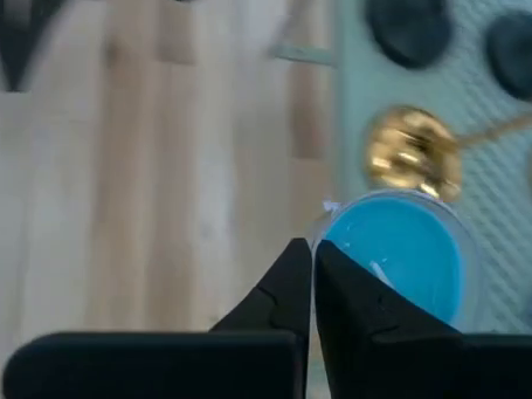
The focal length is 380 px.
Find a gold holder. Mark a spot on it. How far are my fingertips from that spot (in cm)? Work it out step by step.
Where the fingertips would meet: pixel (314, 256), depth ≈ 10.9 cm
Gold holder: pixel (410, 163), depth ≈ 21.5 cm
Ahead = object depth - fingertip depth = 21.5 - 10.9 = 10.6 cm
Right of the fingertips ≈ 6.5 cm
Down from the fingertips ≈ -3.4 cm
Total distance = sqrt(ahead^2 + right^2 + down^2) = sqrt(10.6^2 + 6.5^2 + (-3.4)^2) = 12.9 cm
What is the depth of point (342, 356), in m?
0.073
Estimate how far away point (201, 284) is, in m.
0.320
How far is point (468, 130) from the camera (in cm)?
23.2
